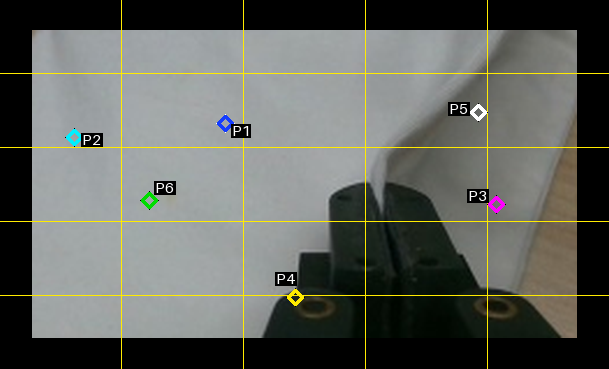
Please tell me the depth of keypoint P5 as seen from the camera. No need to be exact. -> It's 16 cm away.
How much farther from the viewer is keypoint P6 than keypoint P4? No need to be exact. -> Roughly 9 cm.
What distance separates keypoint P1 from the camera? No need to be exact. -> It's 17 cm away.
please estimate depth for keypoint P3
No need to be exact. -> Looks like 14 cm.
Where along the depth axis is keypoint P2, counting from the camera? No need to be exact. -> It's roughly 17 cm from the lens.
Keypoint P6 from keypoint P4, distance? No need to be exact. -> Looks like 10 cm.
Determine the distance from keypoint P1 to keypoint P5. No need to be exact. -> roughly 8 cm
